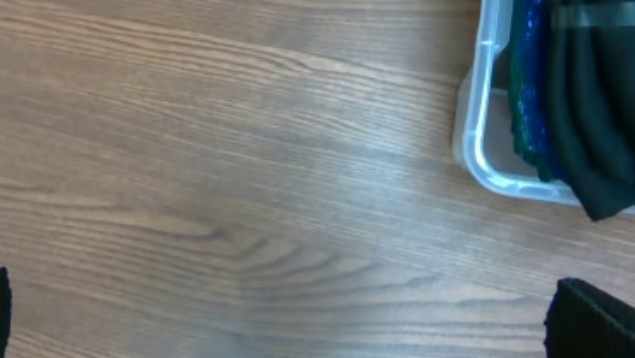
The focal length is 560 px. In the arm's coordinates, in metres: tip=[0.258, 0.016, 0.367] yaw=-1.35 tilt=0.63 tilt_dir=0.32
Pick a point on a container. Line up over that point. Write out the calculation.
Container: pixel (493, 33)
Spot straight below the gripper: (307, 222)
Offset right in the image: about 0.116 m
Offset up in the image: about 0.119 m
Image right, in the arm's axes = (cos(yaw), sin(yaw)) = (cos(-1.35), sin(-1.35)) = (0.219, -0.976)
Image up, in the arm's axes = (-sin(yaw), cos(yaw)) = (0.976, 0.219)
Move = offset right * image right + offset up * image up = 0.116 * (0.219, -0.976) + 0.119 * (0.976, 0.219) = (0.142, -0.087) m
Target = tip + move = (0.258, 0.016) + (0.142, -0.087) = (0.400, -0.071) m
Distance to move = sqrt(0.142^2 + (-0.087)^2) = 0.167 m
Lined up before the move (within 0.02 m)? 0.167 >= 0.02, so no
